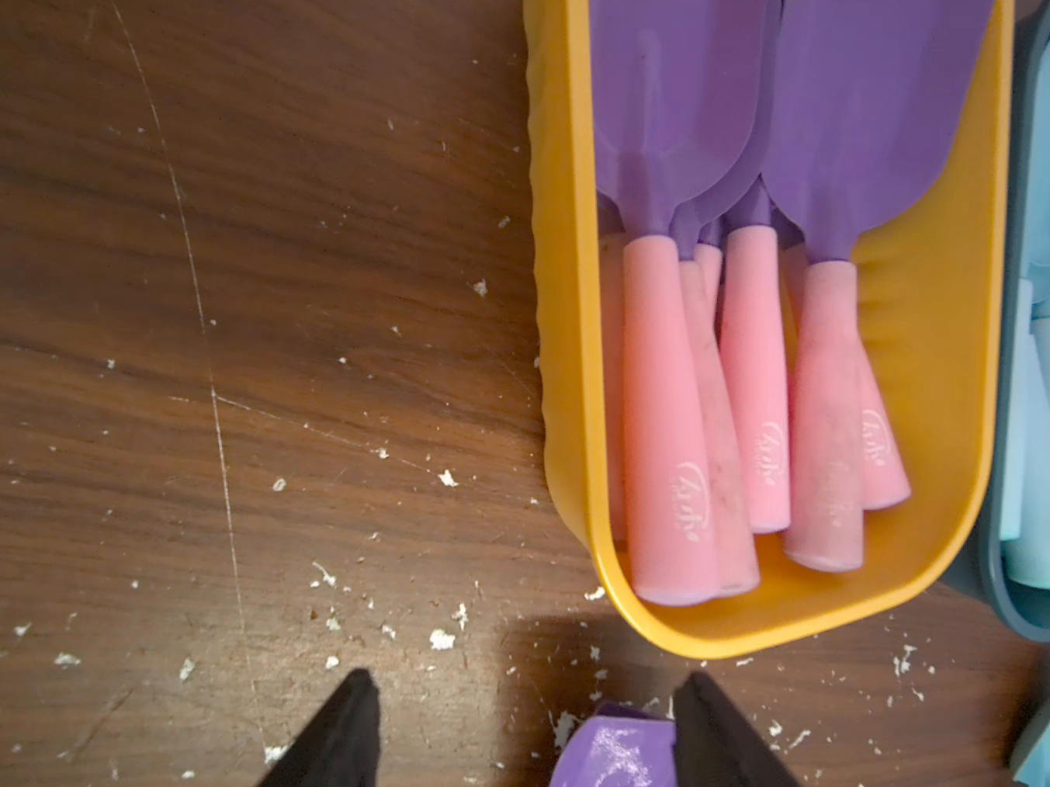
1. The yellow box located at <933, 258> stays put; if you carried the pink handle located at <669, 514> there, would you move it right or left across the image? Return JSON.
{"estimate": "right"}
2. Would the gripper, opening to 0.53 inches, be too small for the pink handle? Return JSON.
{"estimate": true}
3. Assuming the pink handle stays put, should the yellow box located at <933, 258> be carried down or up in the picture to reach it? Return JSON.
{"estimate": "down"}
